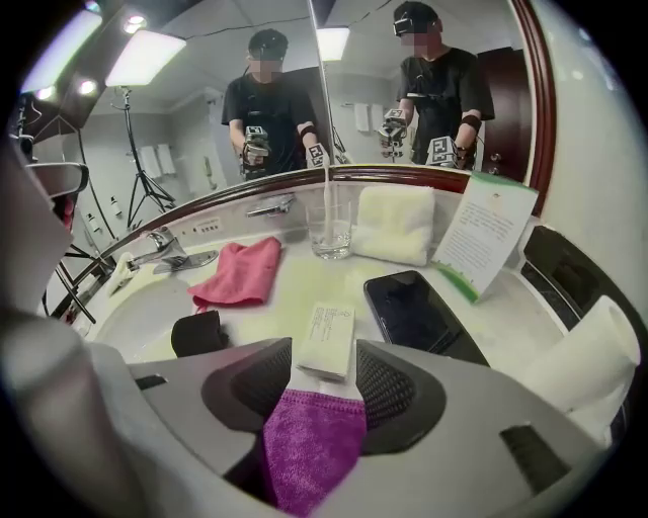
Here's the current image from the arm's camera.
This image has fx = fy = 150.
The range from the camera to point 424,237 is 20.3 cm.
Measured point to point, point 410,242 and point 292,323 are 19.9 cm apart.
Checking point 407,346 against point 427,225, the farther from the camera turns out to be point 427,225.
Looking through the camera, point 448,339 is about 11.2 cm away.
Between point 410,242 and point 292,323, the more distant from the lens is point 410,242.
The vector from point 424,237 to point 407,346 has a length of 16.0 cm.
